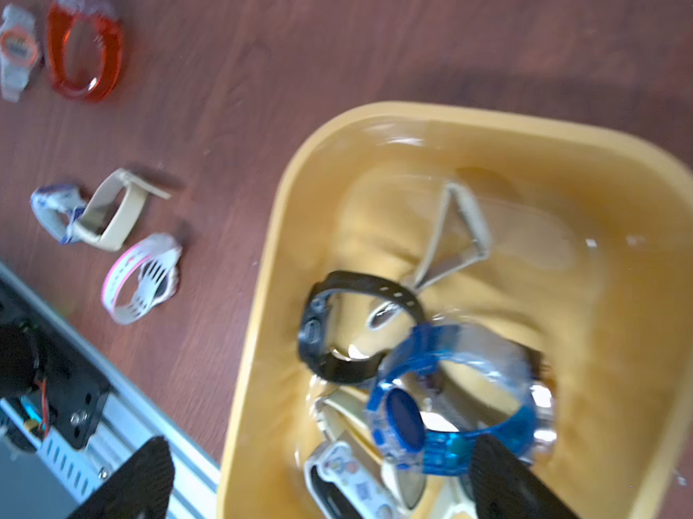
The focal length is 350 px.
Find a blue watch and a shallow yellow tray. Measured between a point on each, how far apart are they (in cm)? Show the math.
Blue watch: at (425, 450), depth: about 17.3 cm
Shallow yellow tray: at (606, 281), depth: about 17.2 cm
Difference across the image: about 11.8 cm
Depth difference = 17.3 - 17.2 = 0.1 cm
Distance = sqrt(difference across the image^2 + depth difference^2) = sqrt(11.8^2 + 0.1^2) = 11.8 cm
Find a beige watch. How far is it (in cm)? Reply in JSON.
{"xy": [101, 233], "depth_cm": 28.9}
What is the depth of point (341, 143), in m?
0.164
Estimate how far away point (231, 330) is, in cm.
25.3
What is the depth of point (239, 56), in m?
0.241
